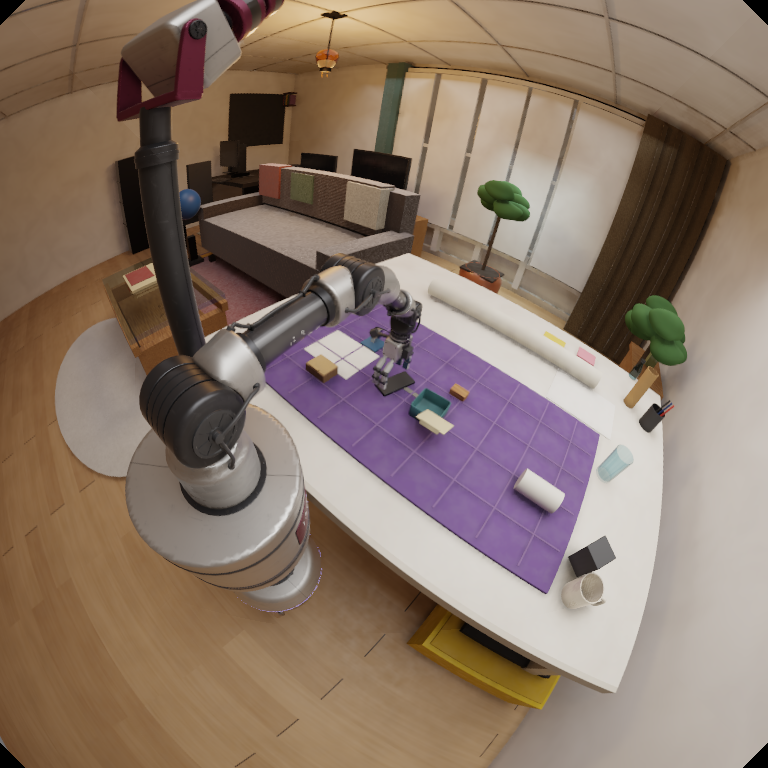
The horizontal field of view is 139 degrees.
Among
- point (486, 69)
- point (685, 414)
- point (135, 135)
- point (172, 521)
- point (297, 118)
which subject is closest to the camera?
point (172, 521)

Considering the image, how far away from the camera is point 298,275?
2.209 meters

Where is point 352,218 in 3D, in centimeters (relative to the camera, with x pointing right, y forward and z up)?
(-27.6, 250.8, 145.0)

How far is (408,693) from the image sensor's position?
0.870m

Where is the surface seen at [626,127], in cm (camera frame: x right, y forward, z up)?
(231.6, 165.6, 244.9)

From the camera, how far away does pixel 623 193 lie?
2015 millimetres

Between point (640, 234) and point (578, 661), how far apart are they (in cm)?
335.0

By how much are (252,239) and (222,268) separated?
38.10 inches

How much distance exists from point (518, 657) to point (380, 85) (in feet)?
18.589

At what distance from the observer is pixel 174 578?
41.28 inches

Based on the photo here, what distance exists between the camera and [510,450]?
0.941 meters

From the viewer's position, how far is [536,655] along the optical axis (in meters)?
0.502

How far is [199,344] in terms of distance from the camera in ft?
1.447

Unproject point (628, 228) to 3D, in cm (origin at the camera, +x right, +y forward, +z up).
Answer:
(237.1, 216.4, 150.8)

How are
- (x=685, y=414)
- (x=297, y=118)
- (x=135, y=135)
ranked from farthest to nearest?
(x=297, y=118), (x=135, y=135), (x=685, y=414)

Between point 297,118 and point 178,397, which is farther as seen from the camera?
point 297,118

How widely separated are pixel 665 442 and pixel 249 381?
84.96 inches

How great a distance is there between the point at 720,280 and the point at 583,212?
1.642 meters

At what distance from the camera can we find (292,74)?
3498 millimetres

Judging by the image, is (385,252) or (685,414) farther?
(385,252)

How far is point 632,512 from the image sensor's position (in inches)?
31.87

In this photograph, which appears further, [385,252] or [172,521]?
[385,252]

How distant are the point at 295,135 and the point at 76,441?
574.1 centimetres
